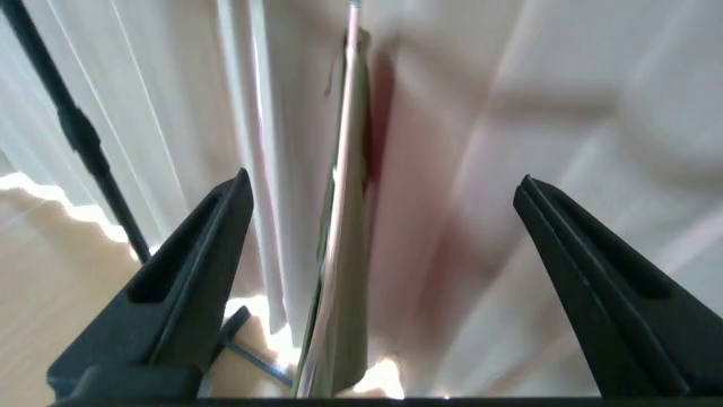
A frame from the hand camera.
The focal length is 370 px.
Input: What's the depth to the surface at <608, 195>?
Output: 0.382m
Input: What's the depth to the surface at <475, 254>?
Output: 0.511m
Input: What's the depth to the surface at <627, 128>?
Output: 0.330m
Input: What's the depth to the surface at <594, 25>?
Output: 0.275m
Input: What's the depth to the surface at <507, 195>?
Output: 0.415m
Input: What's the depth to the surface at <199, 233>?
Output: 0.114m
